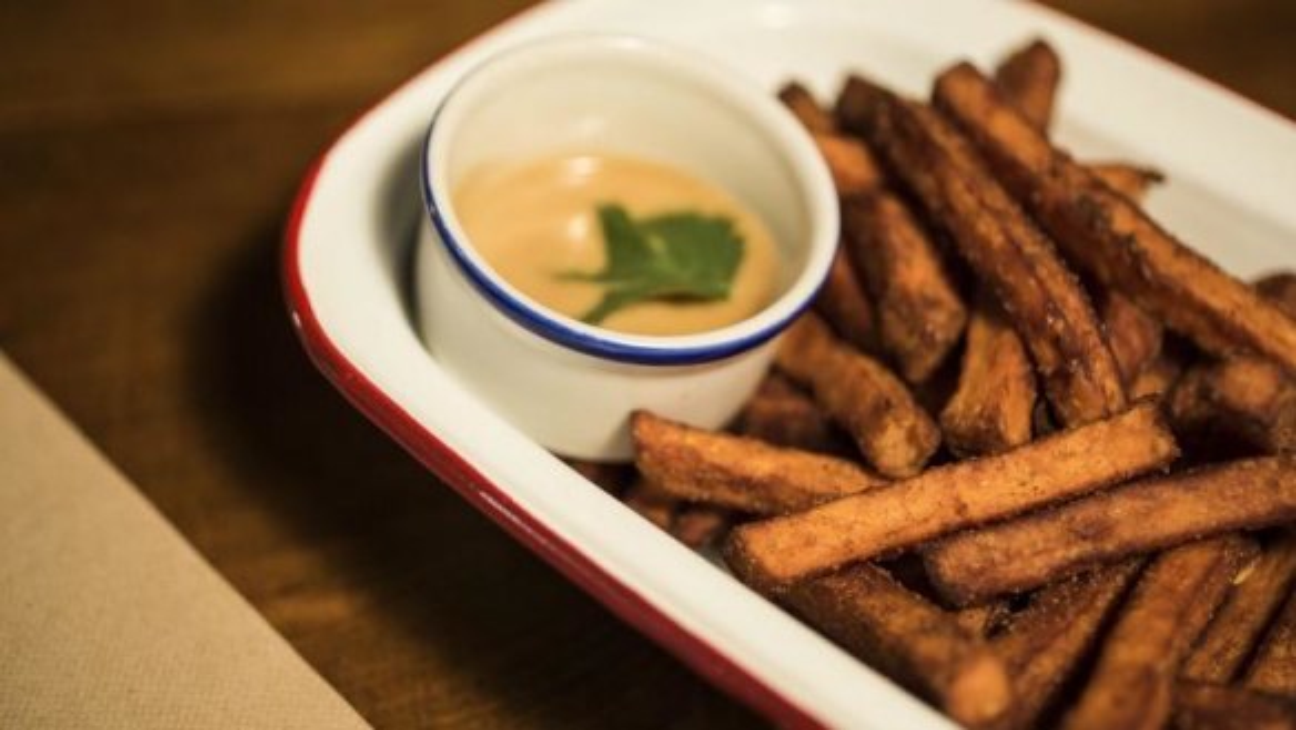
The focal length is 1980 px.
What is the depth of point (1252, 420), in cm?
30.1
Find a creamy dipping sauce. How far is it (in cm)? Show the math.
Location: (571, 236)
Endpoints: (453, 200), (775, 276)
Size in the image = sqrt((775 - 453)^2 + (276 - 200)^2) = 331 px
Real size ≈ 5.7 cm
Depth = focal length * real size / size in the image = 1980 * 5.7 / 331 = 34.1 cm
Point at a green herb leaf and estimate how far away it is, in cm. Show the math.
Location: (662, 260)
Endpoints: (560, 276), (742, 247)
Size in the image = sqrt((742 - 560)^2 + (276 - 247)^2) = 184 px
Real size ≈ 3.1 cm
Depth = focal length * real size / size in the image = 1980 * 3.1 / 184 = 33.4 cm
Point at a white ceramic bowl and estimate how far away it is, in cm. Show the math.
Location: (620, 120)
Endpoints: (527, 431), (691, 54)
Size in the image = sqrt((691 - 527)^2 + (431 - 54)^2) = 411 px
Real size ≈ 6.8 cm
Depth = focal length * real size / size in the image = 1980 * 6.8 / 411 = 32.8 cm
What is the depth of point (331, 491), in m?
0.337
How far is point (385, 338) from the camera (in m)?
0.307
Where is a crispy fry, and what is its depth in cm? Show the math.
Location: (948, 498)
Endpoints: (731, 564), (1166, 436)
Size in the image = sqrt((1166 - 731)^2 + (564 - 436)^2) = 453 px
Real size ≈ 6.6 cm
Depth = focal length * real size / size in the image = 1980 * 6.6 / 453 = 28.8 cm
